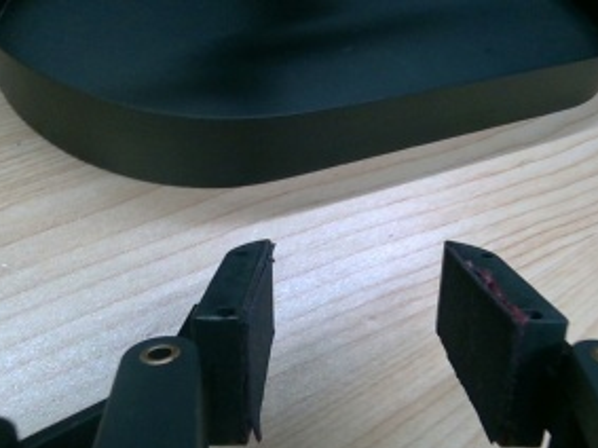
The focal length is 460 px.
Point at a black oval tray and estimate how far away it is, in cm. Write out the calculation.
Position in the image: (193, 91)
Endpoints: (5, 92), (592, 92)
Size in the image = 592 - 5 = 587 px
Physical size ≈ 23.0 cm
Depth = focal length · physical size / size in the image = 460 · 23.0 / 587 = 18.0 cm
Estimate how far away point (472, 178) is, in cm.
17.4
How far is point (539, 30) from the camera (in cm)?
24.2
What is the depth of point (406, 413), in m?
0.122
